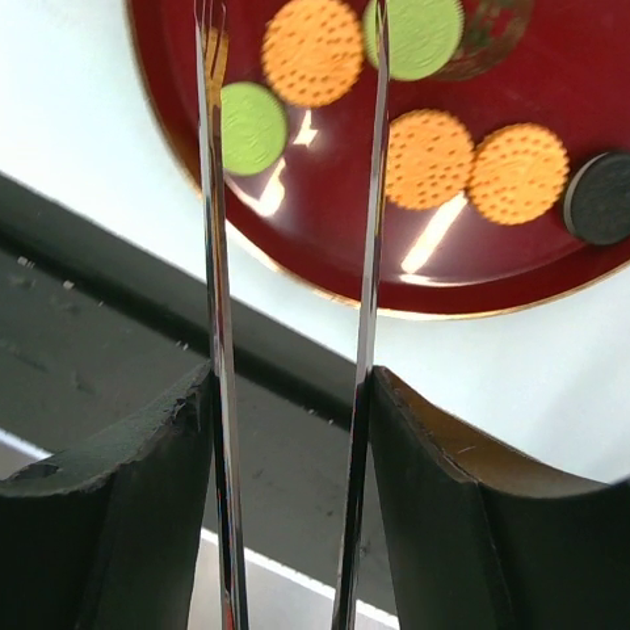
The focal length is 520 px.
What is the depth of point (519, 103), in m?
0.249
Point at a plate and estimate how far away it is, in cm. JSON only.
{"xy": [609, 72], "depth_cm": 24.2}
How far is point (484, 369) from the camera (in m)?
0.305
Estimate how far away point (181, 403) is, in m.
0.111
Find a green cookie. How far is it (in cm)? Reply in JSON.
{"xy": [253, 112], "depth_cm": 25.4}
